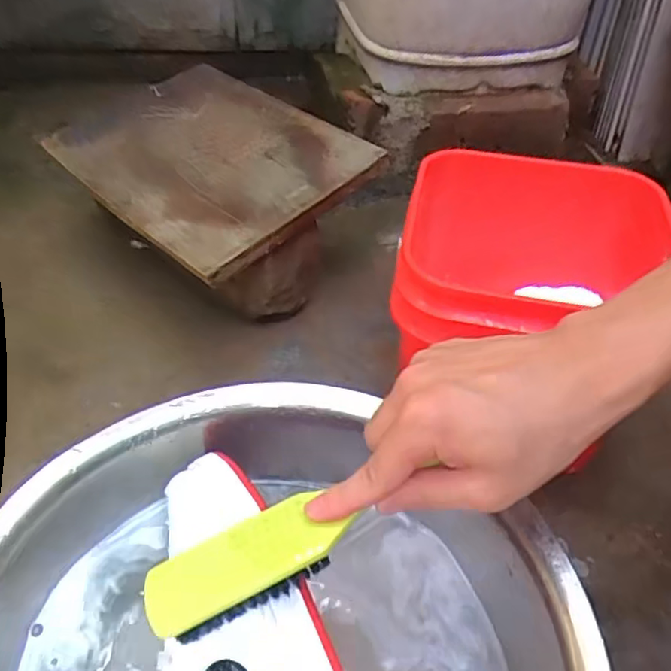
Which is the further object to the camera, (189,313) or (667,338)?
(189,313)

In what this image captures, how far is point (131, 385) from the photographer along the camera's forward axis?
1.925 ft

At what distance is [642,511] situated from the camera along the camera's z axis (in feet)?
1.601

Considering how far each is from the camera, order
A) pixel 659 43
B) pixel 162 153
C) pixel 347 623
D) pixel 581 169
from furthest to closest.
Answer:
pixel 659 43, pixel 162 153, pixel 581 169, pixel 347 623

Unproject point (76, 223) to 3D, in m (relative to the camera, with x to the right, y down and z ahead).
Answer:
(-0.324, -0.140, 0.750)

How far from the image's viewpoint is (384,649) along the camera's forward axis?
0.357 m

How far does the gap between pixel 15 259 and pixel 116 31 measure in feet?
1.655

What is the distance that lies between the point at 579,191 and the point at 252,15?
2.169 ft

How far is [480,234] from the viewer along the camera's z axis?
601 mm

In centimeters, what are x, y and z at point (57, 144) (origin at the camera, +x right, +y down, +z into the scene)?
(-28.8, -19.7, 62.1)

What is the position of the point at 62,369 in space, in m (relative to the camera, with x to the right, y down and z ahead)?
(-0.267, 0.034, 0.587)

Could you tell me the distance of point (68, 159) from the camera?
606 mm

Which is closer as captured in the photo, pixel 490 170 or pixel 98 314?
pixel 490 170

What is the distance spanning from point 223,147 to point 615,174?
36.9cm

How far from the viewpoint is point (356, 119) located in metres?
0.780

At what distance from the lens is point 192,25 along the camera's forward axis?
0.962 meters

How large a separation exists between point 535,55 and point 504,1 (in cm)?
9.2

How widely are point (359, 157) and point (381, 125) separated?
0.235 metres

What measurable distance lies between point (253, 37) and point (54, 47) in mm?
367

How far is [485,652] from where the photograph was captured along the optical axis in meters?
0.359

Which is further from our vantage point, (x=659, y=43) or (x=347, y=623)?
(x=659, y=43)

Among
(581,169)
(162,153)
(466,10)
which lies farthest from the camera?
(466,10)

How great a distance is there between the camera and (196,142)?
23.85 inches
